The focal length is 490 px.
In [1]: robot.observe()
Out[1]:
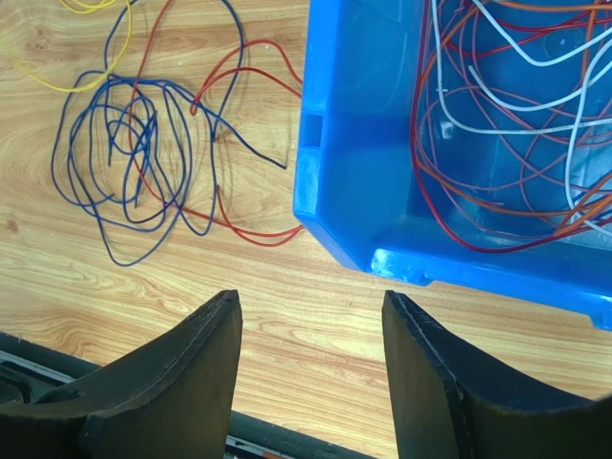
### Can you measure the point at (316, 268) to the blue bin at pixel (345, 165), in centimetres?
~13 centimeters.

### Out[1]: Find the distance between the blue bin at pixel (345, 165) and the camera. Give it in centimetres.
~19 centimeters.

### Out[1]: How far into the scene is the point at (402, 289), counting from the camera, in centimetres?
~29 centimeters.

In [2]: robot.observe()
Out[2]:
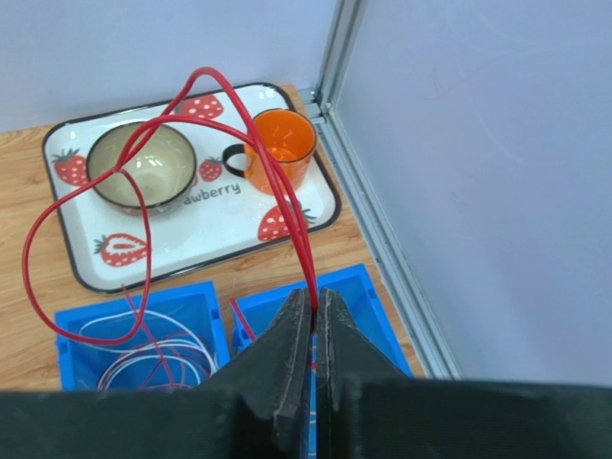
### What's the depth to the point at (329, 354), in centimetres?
~9 centimeters.

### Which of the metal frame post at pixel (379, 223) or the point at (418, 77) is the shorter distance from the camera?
The point at (418, 77).

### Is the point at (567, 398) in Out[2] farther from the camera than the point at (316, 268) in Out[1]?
Nope.

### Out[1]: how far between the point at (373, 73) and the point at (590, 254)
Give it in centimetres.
~13 centimeters.

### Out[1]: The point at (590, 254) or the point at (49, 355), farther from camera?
The point at (49, 355).

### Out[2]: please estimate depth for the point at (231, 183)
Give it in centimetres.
~69 centimeters.

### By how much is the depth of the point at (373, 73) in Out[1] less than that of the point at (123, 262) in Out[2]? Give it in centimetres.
41 centimeters.

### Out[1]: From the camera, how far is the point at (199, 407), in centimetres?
~10 centimeters.

